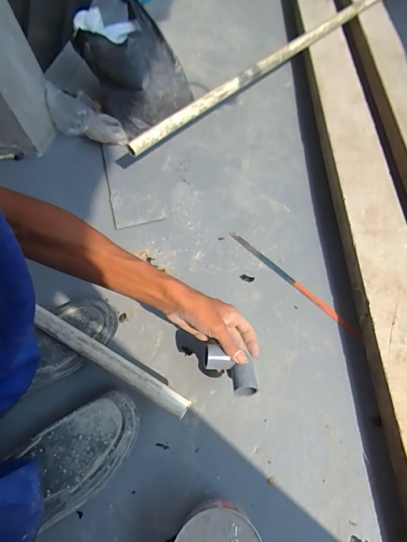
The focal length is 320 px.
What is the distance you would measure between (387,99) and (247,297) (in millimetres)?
550

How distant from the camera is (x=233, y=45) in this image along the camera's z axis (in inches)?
35.92

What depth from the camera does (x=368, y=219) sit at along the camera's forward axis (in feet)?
1.806

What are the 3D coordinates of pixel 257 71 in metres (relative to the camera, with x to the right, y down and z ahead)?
(0.119, -0.428, 0.704)

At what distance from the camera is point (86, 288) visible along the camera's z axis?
1.872 ft

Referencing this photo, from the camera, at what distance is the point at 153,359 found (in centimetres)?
51.6

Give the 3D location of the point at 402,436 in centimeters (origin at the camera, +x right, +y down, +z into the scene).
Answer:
(25.7, 21.4, 39.4)

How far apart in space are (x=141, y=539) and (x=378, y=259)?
1.710ft

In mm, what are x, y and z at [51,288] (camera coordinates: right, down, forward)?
(-255, 30, 566)

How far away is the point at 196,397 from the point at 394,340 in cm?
30.3

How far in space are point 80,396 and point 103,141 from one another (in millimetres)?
510

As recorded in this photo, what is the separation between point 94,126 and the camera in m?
0.688

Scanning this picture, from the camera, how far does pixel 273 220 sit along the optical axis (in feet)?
2.095

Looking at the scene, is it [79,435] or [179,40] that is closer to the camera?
[79,435]

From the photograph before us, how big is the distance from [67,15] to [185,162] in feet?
3.071

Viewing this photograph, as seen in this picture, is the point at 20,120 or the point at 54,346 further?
the point at 20,120

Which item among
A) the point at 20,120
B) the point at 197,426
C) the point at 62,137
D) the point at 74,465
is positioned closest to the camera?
the point at 74,465

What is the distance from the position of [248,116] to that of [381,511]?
0.796m

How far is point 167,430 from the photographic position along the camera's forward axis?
463mm

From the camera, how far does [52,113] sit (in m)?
0.728

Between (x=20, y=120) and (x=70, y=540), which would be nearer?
(x=70, y=540)

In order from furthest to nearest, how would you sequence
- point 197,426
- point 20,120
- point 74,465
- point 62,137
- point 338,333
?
point 62,137
point 20,120
point 338,333
point 197,426
point 74,465

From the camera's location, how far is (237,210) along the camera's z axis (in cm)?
65.4
